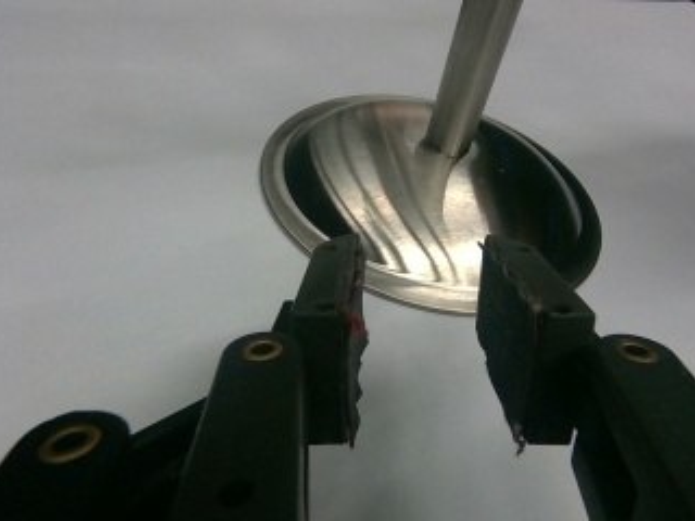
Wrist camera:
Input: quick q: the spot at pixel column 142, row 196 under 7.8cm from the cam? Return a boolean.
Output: False
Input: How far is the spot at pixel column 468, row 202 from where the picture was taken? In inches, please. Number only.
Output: 7.4
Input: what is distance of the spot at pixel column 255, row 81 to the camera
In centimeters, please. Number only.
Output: 25.0
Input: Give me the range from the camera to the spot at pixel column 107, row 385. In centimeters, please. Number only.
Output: 12.5
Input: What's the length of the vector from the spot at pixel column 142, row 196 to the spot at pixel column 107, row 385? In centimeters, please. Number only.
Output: 7.7
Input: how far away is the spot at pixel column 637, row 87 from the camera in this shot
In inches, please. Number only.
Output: 12.9
